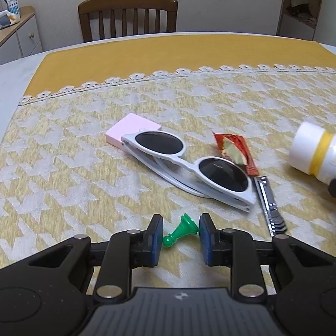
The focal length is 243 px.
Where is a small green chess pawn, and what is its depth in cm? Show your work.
Pixel: (181, 230)
Opposite edges: (164, 247), (193, 220)
Apparent span = sqrt((193 - 164)^2 + (247 - 220)^2) = 40 px
True span ≈ 2.8 cm
Depth = focal length * true span / apparent span = 243 * 2.8 / 40 = 17.0 cm
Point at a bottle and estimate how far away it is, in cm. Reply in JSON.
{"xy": [322, 154], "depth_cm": 17.6}
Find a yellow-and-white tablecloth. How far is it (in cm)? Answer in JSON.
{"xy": [86, 173], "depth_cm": 21.0}
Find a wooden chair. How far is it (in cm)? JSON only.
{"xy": [128, 1], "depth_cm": 84.1}
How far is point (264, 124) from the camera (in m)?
0.27
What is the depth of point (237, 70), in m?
0.35
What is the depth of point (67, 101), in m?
0.29
